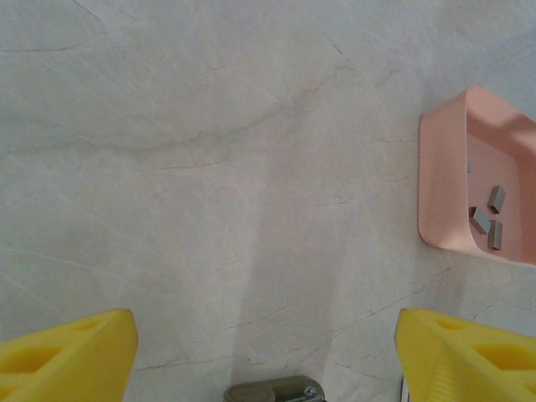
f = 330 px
Relative to where the gripper currently aims, the pink tray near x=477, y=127 lies 8.0 in right and 0.0 in up.
Along where the gripper points, the separation between its tips and the pink tray is 9.5 in.
